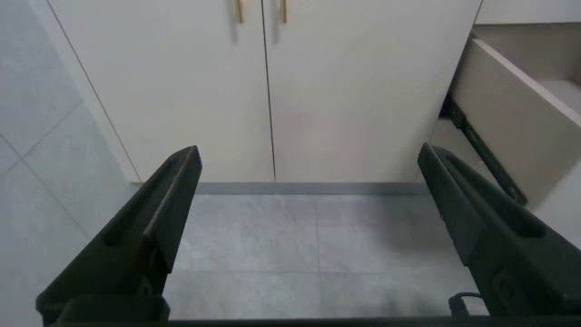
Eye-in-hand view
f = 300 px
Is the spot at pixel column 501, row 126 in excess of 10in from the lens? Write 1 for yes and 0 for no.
1
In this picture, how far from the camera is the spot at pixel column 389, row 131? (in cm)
76.8cm or so.
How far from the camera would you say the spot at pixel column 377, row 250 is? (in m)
0.863m.
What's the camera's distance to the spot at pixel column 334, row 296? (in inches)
Roughly 30.3in from the viewpoint.
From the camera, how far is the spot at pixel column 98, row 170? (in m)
That's 0.776m.
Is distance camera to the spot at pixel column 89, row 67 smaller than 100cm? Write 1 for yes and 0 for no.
1
